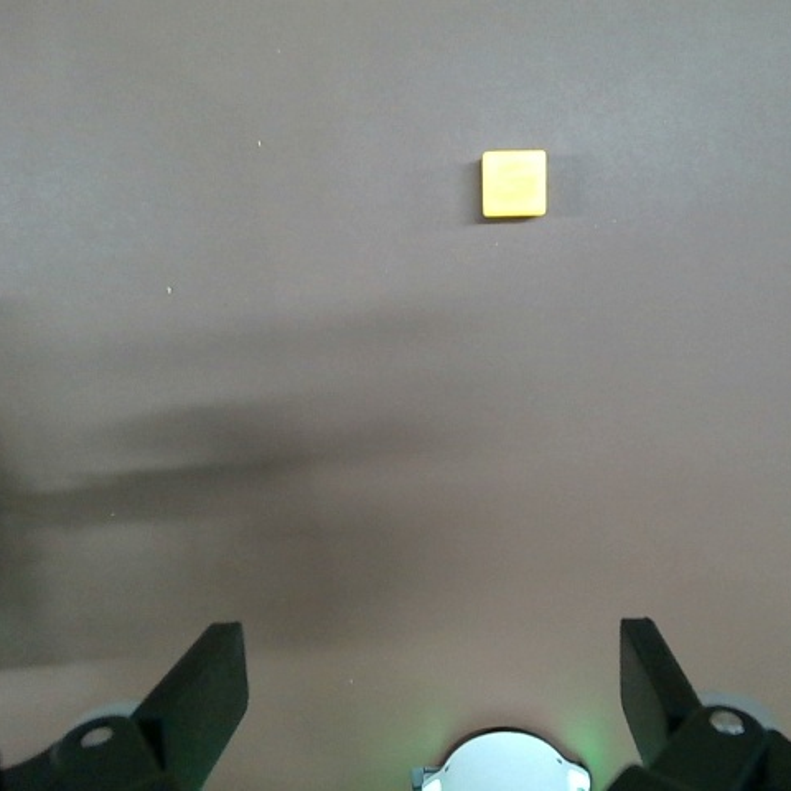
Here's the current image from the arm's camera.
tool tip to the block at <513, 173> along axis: 0.372 m
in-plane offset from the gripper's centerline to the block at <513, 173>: right by 0.045 m; up by 0.198 m
